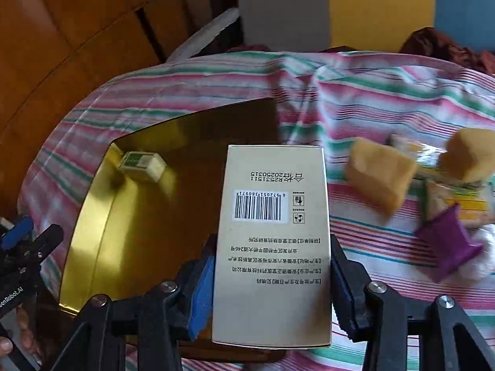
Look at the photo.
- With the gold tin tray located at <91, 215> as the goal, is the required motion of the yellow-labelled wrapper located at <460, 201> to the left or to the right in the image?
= left
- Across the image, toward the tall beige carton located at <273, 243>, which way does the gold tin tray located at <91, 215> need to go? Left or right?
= right
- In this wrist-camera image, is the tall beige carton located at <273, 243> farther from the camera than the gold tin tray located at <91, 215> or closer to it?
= closer
